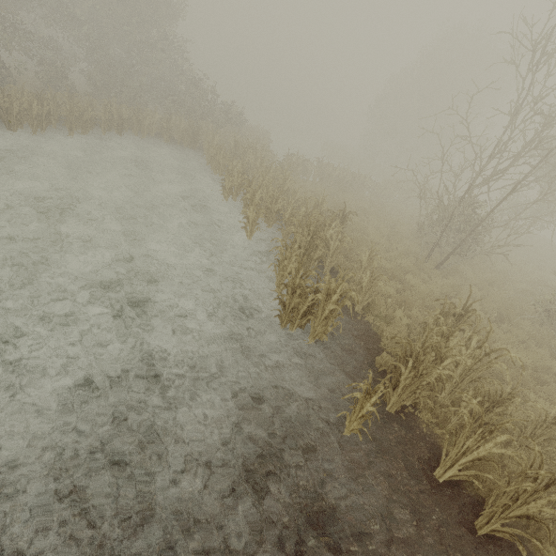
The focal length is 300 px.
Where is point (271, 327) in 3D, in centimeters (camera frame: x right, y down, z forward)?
(-15, 117, 716)

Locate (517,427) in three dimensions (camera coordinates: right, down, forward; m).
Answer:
(4.57, 2.86, 5.86)

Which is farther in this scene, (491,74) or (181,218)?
(491,74)

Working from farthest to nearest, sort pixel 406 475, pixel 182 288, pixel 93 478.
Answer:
pixel 182 288
pixel 406 475
pixel 93 478

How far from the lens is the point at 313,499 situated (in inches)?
166

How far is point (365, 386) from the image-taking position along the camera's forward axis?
452cm

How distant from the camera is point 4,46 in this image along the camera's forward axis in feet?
64.2

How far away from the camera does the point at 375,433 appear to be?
5388mm

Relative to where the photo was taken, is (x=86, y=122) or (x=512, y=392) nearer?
(x=512, y=392)

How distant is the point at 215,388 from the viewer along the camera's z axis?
17.5 ft

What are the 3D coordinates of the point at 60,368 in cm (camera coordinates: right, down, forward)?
(-353, 147, 487)

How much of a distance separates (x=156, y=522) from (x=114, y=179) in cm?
1263

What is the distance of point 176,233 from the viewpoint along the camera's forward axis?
10009 millimetres

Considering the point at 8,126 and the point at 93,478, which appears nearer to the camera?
the point at 93,478

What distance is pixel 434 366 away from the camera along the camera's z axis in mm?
5463

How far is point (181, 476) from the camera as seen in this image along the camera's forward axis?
4031mm

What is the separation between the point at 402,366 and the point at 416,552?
8.11 feet

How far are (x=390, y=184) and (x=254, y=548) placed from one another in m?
25.3

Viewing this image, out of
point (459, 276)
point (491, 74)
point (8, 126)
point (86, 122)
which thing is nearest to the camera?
point (459, 276)
